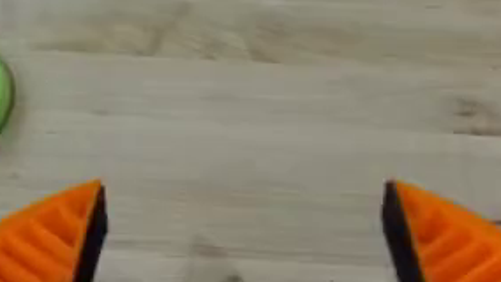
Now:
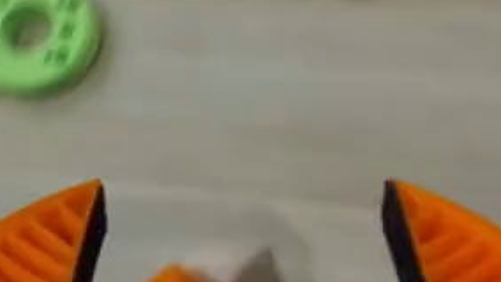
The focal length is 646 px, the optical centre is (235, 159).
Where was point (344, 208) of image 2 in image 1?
[266, 260]
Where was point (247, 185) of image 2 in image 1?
[164, 240]
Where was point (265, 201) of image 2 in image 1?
[182, 254]
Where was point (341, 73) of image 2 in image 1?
[249, 128]
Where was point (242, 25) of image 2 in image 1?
[153, 84]
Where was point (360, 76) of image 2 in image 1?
[267, 131]
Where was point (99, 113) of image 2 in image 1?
[12, 174]
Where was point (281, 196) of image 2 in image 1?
[197, 248]
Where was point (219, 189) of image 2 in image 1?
[136, 244]
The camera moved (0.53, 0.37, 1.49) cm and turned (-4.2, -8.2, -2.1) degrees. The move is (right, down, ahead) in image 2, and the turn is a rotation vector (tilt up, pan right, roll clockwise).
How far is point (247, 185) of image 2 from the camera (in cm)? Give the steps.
Match in image 1: (164, 240)
Lens distortion: small
Without the rotation = (164, 240) rotated by (4.2, 8.2, 2.1) degrees = (255, 191)
Shift in x = 255 − 247 = 8 px, too small to triangulate
Estimated depth ≈ 39.6 cm
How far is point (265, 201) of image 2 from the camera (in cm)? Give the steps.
Match in image 1: (182, 254)
Lens distortion: small
Without the rotation = (182, 254) rotated by (4.2, 8.2, 2.1) degrees = (272, 206)
Shift in x = 272 − 265 = 7 px, too small to triangulate
Estimated depth ≈ 39.2 cm
